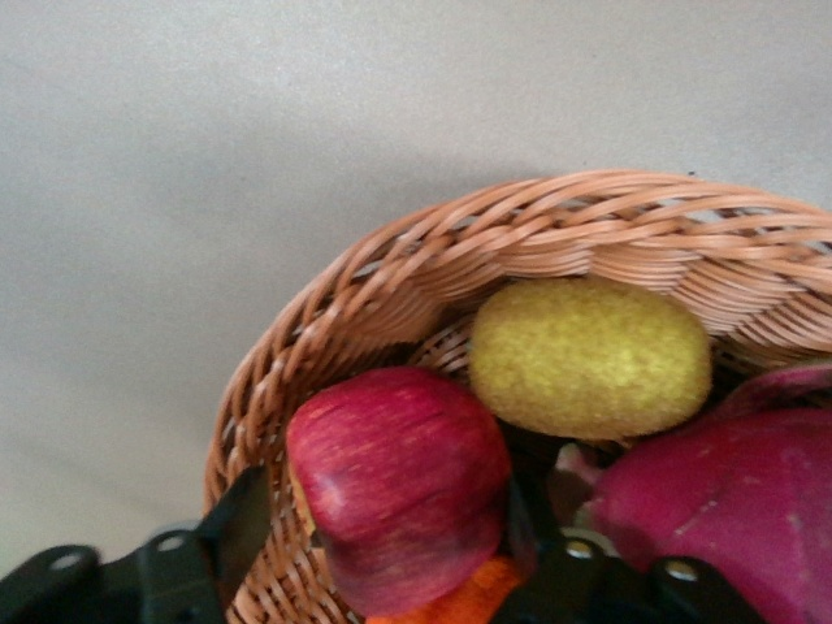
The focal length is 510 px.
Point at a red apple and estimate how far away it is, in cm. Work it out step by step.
Pixel: (398, 480)
Edges: (365, 374), (450, 592)
Apparent span = sqrt((450 - 365)**2 + (592 - 374)**2) = 234 px
Real span ~ 6.4 cm
Distance = focal length * real span / apparent span = 510 * 6.4 / 234 = 13.9 cm
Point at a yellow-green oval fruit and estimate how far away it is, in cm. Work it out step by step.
Pixel: (590, 358)
Edges: (468, 360), (711, 360)
Apparent span = 711 - 468 = 243 px
Real span ~ 6.4 cm
Distance = focal length * real span / apparent span = 510 * 6.4 / 243 = 13.4 cm
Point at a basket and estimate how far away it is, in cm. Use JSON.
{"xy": [389, 274], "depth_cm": 13.3}
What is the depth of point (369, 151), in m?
0.195
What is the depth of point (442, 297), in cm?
15.6
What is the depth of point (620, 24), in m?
0.168
